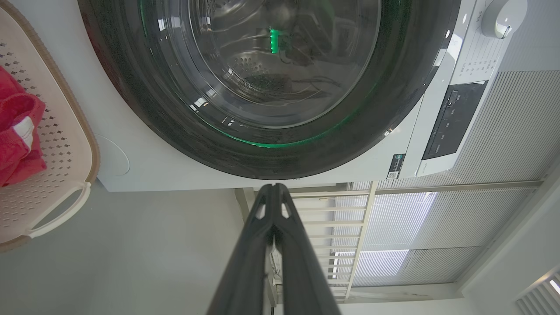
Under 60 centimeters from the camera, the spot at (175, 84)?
Yes.

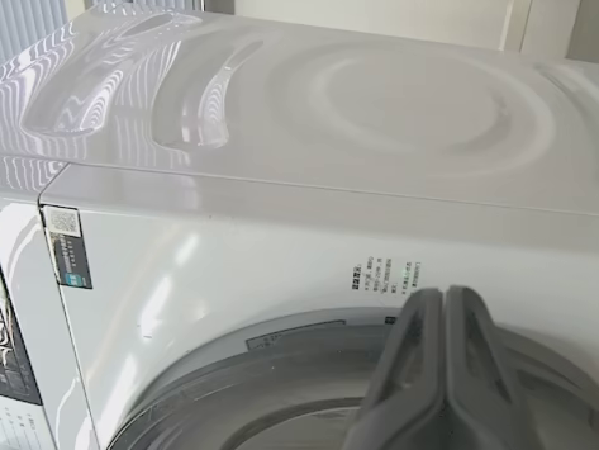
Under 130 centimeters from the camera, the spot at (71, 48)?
Yes.

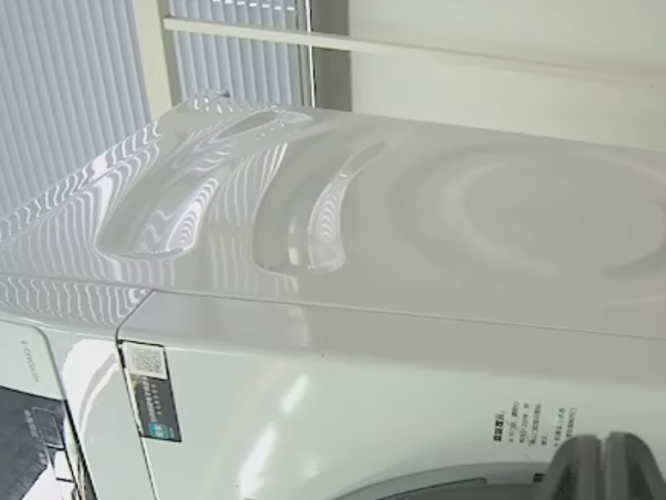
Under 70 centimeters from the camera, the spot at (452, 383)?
Yes.

